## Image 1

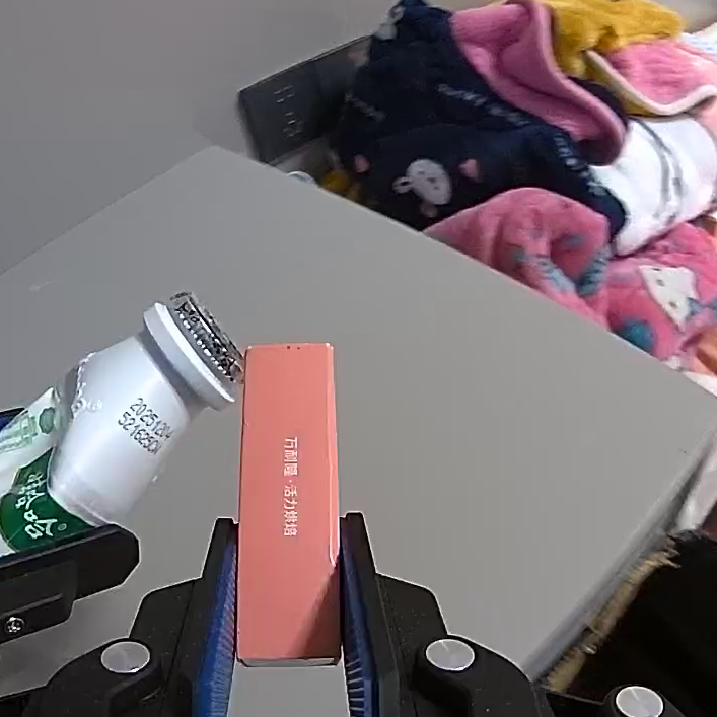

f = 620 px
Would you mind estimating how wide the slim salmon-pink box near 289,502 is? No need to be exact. approximately 0.02 metres
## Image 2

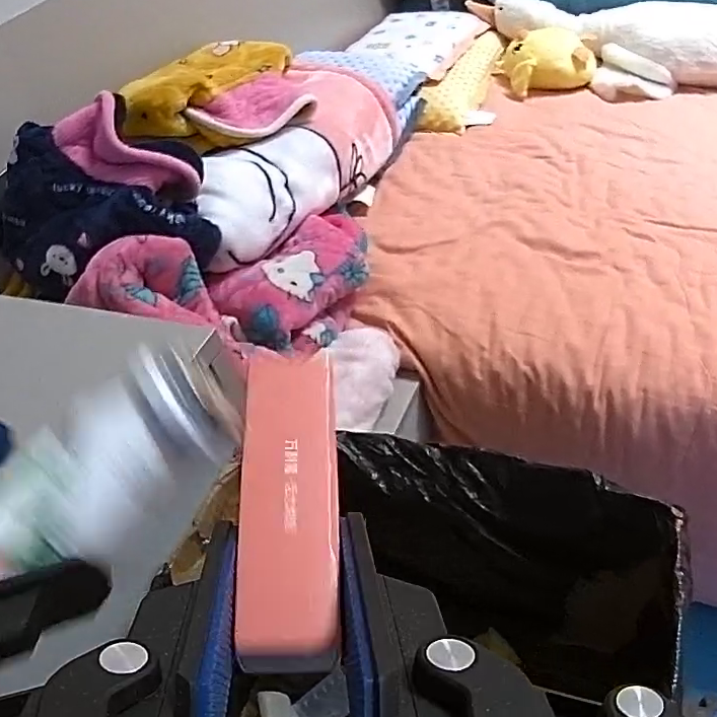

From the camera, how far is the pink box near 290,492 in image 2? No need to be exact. approximately 0.12 metres
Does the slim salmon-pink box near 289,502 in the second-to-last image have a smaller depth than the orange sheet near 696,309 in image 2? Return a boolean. true
